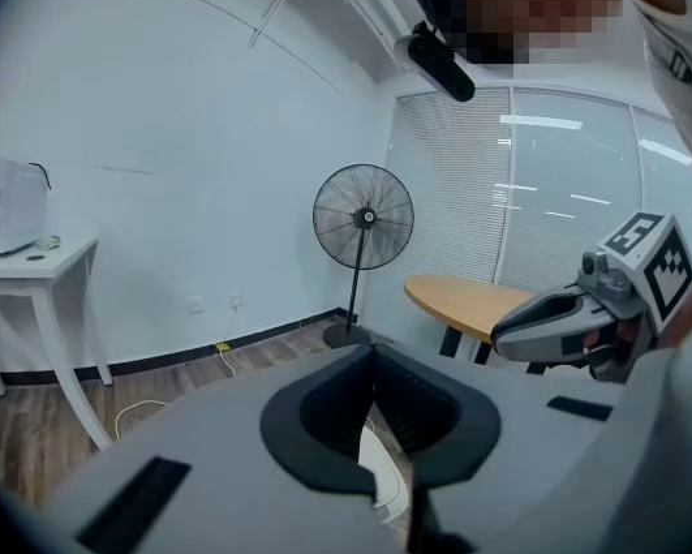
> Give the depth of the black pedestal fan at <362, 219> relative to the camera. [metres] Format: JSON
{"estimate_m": 1.449}
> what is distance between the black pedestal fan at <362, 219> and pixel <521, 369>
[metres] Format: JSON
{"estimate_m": 1.776}
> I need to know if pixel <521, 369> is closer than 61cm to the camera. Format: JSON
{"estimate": false}
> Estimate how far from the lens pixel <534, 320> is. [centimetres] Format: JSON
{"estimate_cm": 14.3}
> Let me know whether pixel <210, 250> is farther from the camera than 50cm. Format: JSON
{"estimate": true}
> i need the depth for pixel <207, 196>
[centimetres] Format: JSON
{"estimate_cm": 98.8}
